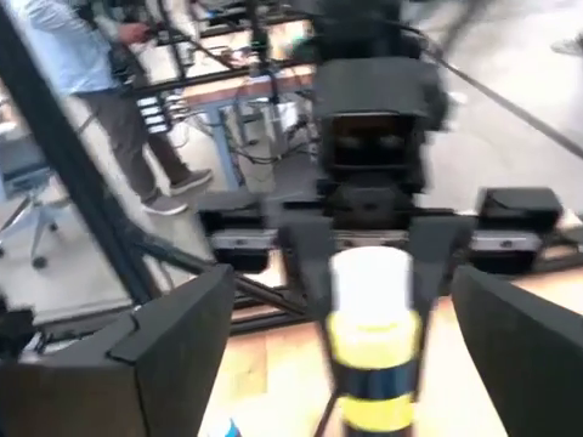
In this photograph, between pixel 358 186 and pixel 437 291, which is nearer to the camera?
pixel 437 291

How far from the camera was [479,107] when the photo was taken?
9.755ft

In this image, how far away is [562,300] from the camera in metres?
0.59

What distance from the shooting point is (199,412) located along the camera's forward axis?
0.279 ft

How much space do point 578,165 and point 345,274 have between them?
8.704 feet

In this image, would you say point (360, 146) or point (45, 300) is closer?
point (360, 146)

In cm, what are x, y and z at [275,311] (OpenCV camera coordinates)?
(-2.6, 15.3, 65.5)

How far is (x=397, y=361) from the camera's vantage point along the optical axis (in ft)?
0.47

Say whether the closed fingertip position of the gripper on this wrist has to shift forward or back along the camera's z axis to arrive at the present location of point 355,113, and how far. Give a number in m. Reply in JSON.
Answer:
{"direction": "forward", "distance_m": 0.062}

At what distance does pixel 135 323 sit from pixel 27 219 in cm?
293.9

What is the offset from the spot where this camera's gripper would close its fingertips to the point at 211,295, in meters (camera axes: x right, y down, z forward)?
(-0.033, -0.001, -0.021)

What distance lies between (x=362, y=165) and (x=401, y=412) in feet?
0.37

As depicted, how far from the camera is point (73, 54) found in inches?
69.67

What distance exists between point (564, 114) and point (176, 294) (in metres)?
3.33

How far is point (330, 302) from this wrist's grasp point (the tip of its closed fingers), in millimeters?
64

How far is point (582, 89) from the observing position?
2.91 m

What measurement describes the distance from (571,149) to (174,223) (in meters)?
2.48

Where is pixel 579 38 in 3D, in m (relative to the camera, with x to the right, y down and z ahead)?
(2.701, -1.689, 3.522)

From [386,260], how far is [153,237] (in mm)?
451

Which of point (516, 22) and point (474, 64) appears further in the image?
point (516, 22)

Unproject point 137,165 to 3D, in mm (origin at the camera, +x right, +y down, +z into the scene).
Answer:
(-880, -304, 2307)

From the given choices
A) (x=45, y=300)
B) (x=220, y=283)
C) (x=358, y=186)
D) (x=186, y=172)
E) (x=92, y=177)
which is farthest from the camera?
(x=186, y=172)

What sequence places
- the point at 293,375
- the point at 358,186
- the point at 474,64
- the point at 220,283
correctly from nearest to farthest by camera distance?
1. the point at 220,283
2. the point at 358,186
3. the point at 293,375
4. the point at 474,64

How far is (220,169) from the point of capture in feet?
8.76

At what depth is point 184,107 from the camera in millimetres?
1806

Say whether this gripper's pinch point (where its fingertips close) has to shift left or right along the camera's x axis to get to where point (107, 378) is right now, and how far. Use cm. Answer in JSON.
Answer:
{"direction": "left", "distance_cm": 4.1}

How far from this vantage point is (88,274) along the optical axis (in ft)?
7.13
